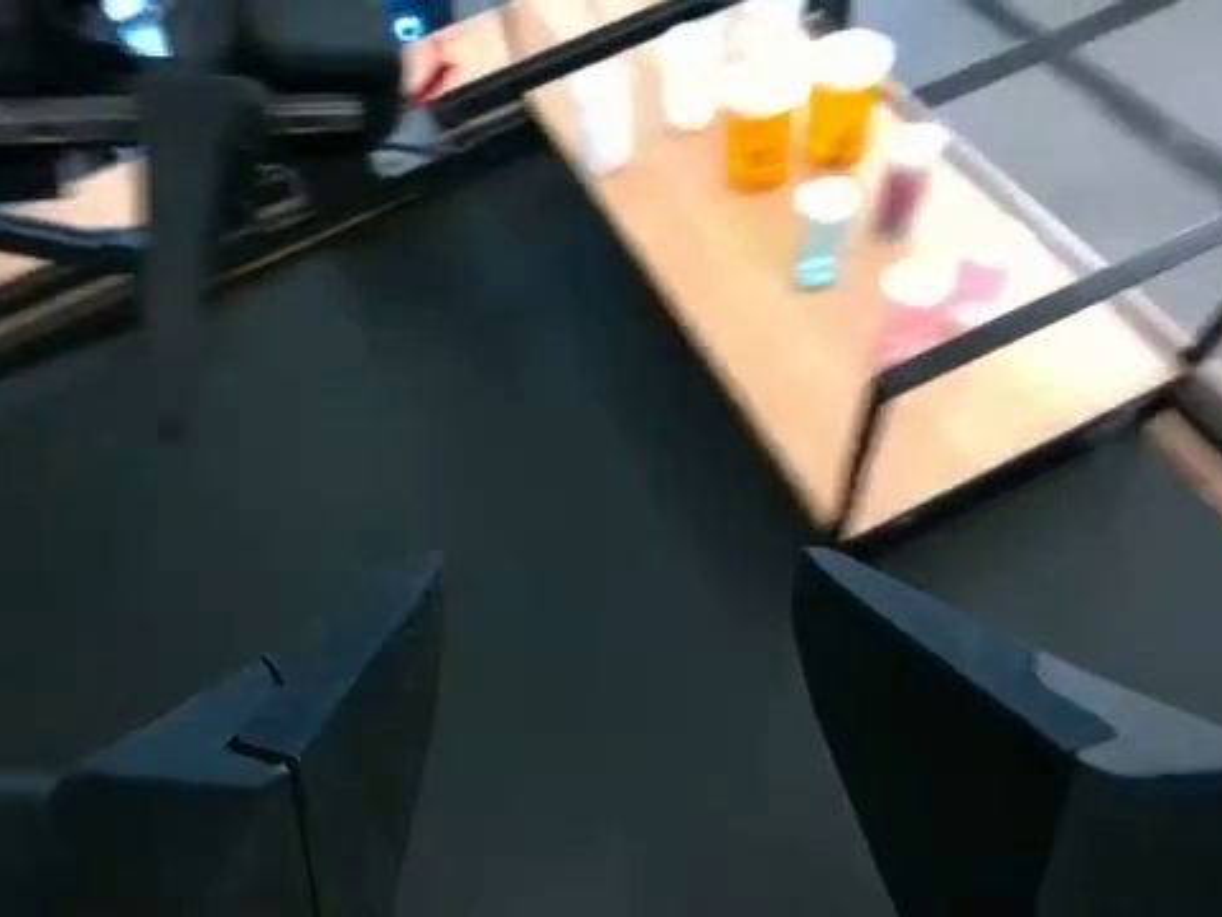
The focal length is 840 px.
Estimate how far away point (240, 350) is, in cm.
58.3
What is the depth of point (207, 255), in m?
0.193
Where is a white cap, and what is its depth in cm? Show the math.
Position in the image: (856, 52)
Edges: (813, 58), (894, 58)
Apparent size = 894 − 813 = 81 px
True size ≈ 4.5 cm
Depth = focal length × true size ÷ apparent size = 840 × 4.5 ÷ 81 = 46.7 cm
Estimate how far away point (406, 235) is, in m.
0.617
